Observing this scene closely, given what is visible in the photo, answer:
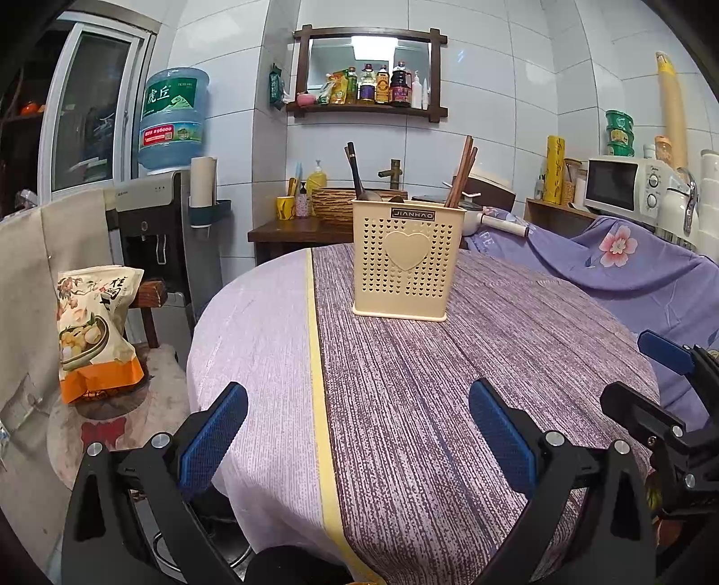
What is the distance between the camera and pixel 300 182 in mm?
1254

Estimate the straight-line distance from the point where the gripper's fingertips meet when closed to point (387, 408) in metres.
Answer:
0.114

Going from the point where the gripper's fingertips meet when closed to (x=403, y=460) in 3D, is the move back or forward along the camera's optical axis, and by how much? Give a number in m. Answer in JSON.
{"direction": "forward", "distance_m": 0.047}

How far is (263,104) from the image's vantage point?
846 mm

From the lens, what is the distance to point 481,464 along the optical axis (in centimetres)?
16.8

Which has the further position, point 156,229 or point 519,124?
point 519,124

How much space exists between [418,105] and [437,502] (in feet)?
4.556

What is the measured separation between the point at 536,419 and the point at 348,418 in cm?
17.6

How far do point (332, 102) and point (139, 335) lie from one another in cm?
134.2

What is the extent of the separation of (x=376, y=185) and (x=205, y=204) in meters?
0.827

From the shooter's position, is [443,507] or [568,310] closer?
[443,507]

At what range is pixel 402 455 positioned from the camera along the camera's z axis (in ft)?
0.596

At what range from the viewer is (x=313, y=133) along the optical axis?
1.176 m

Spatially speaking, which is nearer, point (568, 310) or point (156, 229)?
point (568, 310)

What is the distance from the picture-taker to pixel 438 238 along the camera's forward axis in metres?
0.323

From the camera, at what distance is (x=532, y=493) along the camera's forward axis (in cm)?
5.1

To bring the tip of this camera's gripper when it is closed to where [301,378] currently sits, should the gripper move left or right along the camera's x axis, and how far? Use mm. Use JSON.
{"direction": "left", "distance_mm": 55}

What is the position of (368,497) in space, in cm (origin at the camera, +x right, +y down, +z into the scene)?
(0.6, 12.8, 14.9)

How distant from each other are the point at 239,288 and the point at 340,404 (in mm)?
309

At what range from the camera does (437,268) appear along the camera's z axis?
1.135 feet

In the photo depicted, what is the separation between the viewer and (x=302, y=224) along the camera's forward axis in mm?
1049

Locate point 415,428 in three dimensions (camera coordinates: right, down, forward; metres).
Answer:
(0.047, 0.102, 0.206)

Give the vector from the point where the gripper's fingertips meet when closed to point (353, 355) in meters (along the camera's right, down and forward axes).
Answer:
(-0.006, 0.022, 0.168)

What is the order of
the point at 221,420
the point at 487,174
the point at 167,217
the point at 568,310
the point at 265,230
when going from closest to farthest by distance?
the point at 221,420 < the point at 568,310 < the point at 167,217 < the point at 265,230 < the point at 487,174

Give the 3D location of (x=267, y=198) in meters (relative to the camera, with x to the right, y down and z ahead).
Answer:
(-0.394, -0.449, 1.085)

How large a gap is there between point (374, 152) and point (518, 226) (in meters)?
0.776

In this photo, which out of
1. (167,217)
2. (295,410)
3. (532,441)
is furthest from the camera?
(167,217)
